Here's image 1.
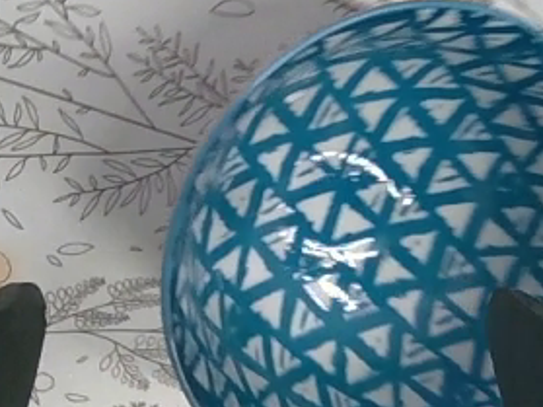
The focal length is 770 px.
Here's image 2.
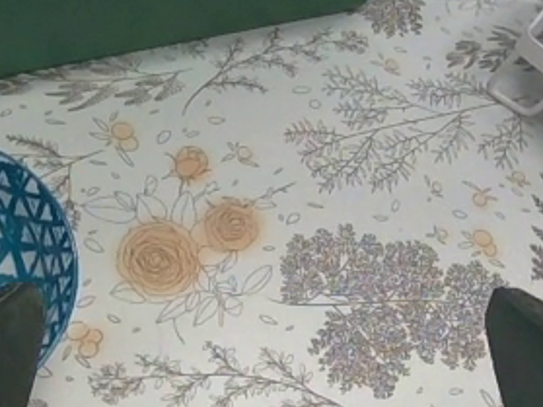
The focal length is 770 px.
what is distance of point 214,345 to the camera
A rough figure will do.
35 cm
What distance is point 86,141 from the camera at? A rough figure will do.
38 cm
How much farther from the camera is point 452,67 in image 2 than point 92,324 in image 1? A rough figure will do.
26 cm
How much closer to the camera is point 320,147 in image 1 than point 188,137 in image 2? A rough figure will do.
19 cm
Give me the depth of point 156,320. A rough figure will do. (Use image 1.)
22 cm
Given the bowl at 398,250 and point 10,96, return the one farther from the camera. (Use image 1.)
the bowl at 398,250
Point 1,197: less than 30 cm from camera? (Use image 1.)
yes
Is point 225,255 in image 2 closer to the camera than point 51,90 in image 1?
no
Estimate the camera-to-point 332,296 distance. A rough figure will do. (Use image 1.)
22 cm
